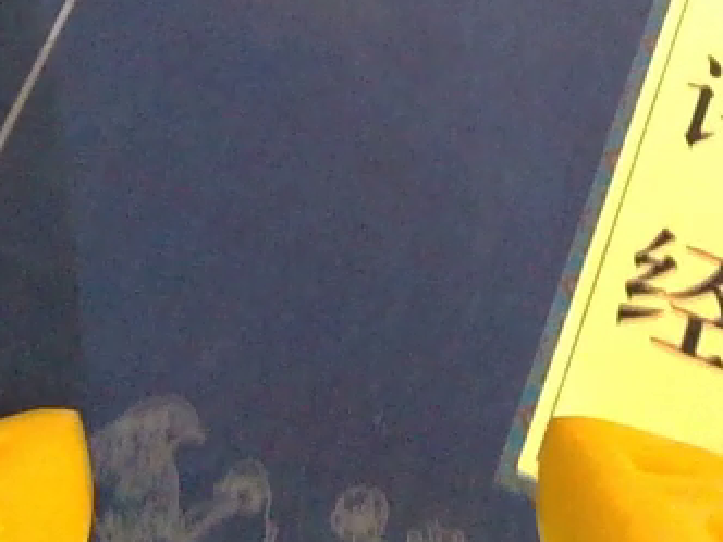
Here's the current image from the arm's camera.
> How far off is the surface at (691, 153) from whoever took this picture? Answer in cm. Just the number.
12.6
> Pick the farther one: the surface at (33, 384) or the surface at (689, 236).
surface at (689, 236)
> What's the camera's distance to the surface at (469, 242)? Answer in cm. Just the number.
11.7
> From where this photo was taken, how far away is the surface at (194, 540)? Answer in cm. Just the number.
10.7
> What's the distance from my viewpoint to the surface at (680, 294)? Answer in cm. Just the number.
12.4
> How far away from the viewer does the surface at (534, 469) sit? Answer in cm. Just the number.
11.8
